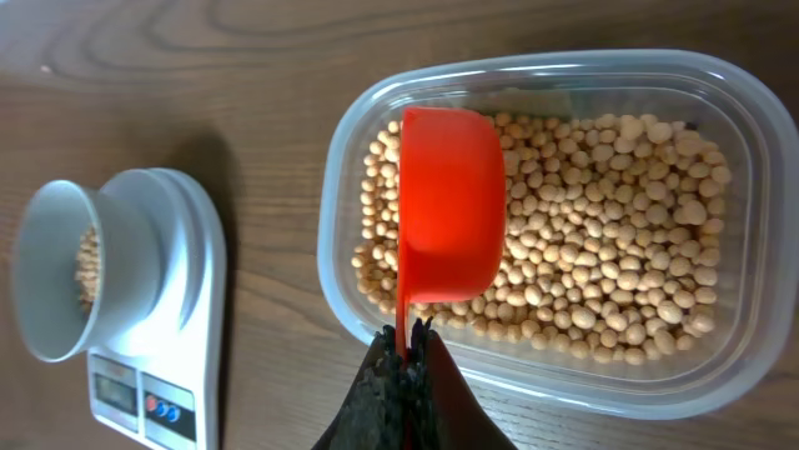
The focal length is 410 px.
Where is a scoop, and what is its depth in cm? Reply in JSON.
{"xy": [451, 156], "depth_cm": 9.8}
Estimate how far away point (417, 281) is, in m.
0.096
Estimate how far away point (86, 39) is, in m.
0.431
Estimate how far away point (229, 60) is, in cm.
32.4
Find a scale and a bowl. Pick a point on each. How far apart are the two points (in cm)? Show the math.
Scale: at (154, 369), depth ~ 31.2 cm
Bowl: at (70, 208), depth ~ 29.4 cm
Difference in the image plane ~ 13.4 cm
Depth difference = 31.2 - 29.4 = 1.8 cm
Total distance = sqrt(difference in the image plane**2 + depth difference**2) = sqrt(13.4**2 + 1.8**2) = 13.5 cm
